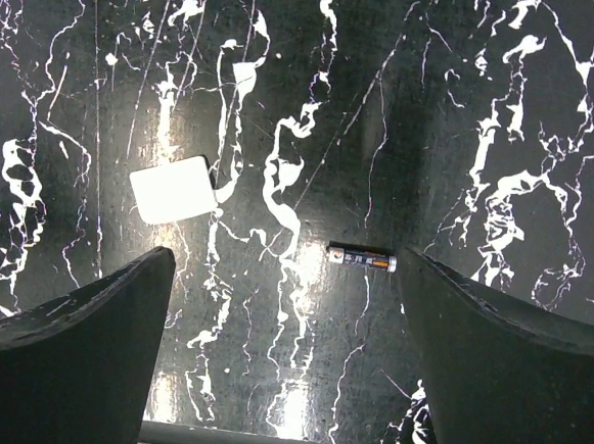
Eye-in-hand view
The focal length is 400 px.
Counting only the direction the gripper points, the battery at 338,255 is ahead of the jaw tips by 5.7 centimetres.
The TCP must translate sideways to align with the battery at 338,255, by 3.2 centimetres to the right.
